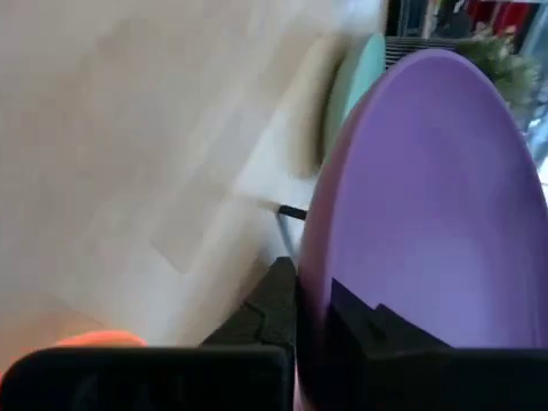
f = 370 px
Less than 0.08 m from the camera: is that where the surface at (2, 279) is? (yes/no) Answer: No
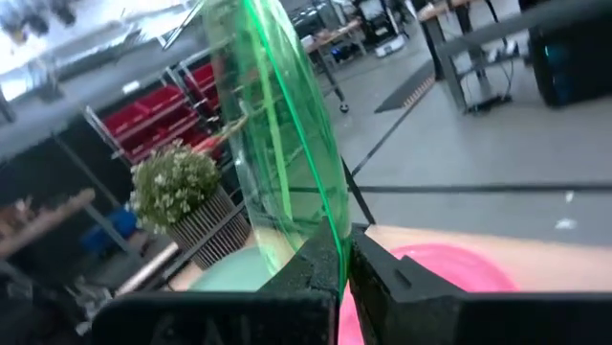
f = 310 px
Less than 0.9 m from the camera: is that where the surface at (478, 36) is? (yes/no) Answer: No
